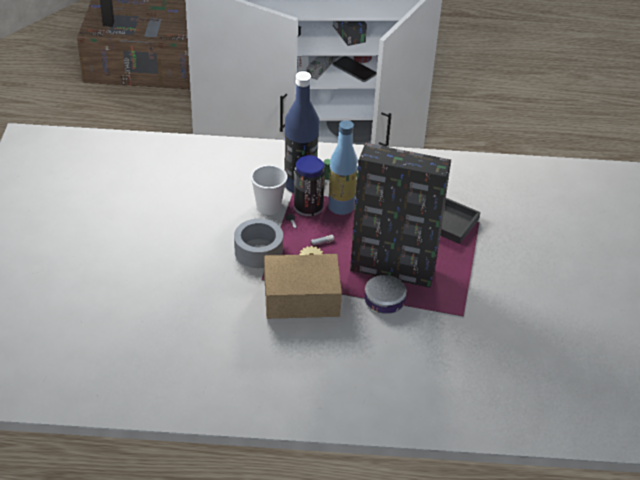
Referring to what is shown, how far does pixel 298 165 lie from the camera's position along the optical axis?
96.01 inches

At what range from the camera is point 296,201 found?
249.5cm

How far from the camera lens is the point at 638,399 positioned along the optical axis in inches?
85.41

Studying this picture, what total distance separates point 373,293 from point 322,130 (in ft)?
6.31

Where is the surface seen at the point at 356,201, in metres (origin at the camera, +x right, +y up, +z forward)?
(0.073, 0.077, 2.255)

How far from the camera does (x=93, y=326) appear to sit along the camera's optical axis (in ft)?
7.41

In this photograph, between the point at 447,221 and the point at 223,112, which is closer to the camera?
the point at 447,221

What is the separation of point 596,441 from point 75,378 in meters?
0.99

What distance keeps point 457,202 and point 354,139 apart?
5.243 ft

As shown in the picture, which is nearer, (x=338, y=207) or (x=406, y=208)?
(x=406, y=208)

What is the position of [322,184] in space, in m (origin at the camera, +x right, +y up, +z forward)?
(0.005, 0.122, 2.461)

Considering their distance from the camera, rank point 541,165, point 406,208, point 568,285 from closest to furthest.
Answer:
point 406,208 → point 568,285 → point 541,165

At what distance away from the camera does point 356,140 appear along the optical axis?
4086 mm

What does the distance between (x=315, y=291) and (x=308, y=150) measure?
0.38 m

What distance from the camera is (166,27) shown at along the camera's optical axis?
167.15 inches

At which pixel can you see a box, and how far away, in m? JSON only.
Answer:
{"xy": [302, 286], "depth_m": 2.258}

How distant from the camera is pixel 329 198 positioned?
8.248ft

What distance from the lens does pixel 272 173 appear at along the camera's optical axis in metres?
2.51
